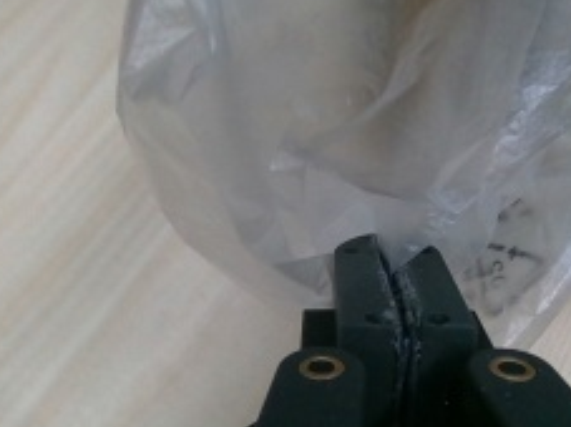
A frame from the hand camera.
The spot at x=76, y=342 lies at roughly 7.2 in from the camera.
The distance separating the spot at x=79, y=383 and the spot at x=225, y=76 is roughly 4.3 in.
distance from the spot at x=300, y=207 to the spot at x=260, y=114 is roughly 1.3 in
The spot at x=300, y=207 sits 4.9 in from the camera.
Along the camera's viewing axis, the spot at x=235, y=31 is 5.9 in out.
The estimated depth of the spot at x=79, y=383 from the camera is 7.0 in.
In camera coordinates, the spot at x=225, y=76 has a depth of 5.9 in.
